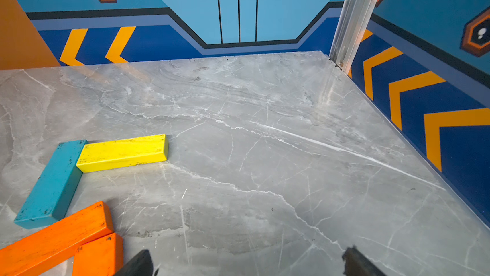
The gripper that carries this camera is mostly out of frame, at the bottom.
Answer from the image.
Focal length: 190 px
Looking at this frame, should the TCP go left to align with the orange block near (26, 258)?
Yes

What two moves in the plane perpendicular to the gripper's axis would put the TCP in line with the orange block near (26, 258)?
The in-plane displacement from the gripper axis to the orange block near (26, 258) amounts to 17.3 cm to the left and 4.9 cm down.

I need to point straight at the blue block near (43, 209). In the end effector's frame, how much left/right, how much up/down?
The alignment correction needed for the blue block near (43, 209) in the gripper's frame is 18.8 cm to the left and 3.5 cm down.

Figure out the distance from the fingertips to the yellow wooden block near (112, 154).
The yellow wooden block near (112, 154) lies roughly 19.8 cm from the fingertips.

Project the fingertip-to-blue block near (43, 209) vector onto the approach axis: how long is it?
Projected onto the approach axis, the distance from the fingertips to the blue block near (43, 209) comes to 7.0 cm.

